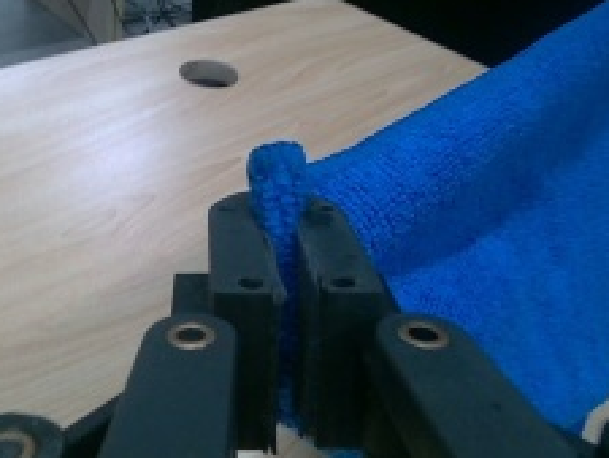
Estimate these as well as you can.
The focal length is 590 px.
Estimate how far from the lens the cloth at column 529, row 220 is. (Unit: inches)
7.5 inches
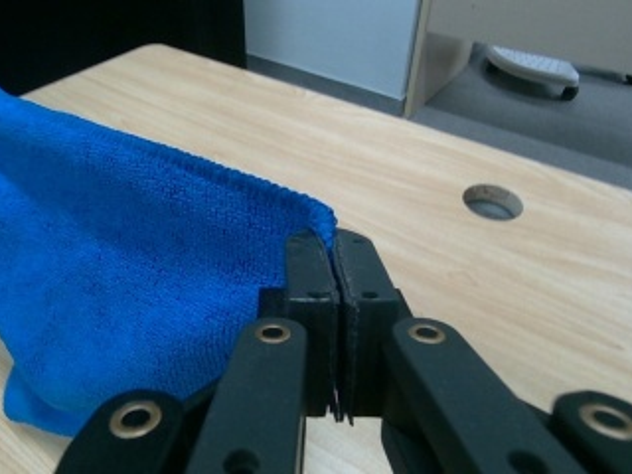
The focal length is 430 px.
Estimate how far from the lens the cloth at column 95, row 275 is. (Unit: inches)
6.8 inches
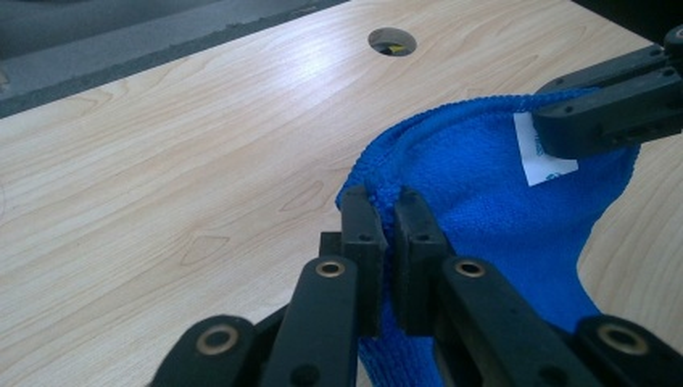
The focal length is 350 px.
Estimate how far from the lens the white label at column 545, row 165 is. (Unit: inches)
5.0 inches
